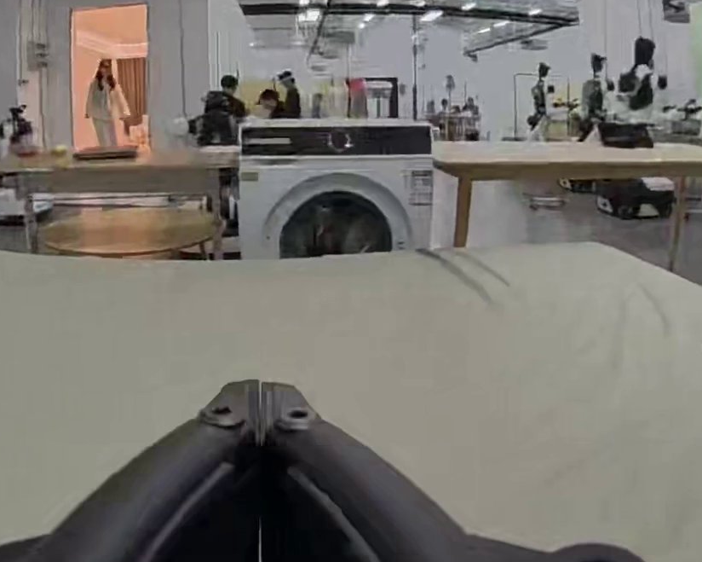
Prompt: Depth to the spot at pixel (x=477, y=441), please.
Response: 471 mm

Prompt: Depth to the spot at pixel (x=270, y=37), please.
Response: 7357 mm

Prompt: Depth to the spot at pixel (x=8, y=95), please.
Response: 4551 mm

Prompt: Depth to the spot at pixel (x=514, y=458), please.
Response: 443 mm

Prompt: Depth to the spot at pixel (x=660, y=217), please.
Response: 3755 mm

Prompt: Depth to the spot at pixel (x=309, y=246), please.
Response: 1484 mm

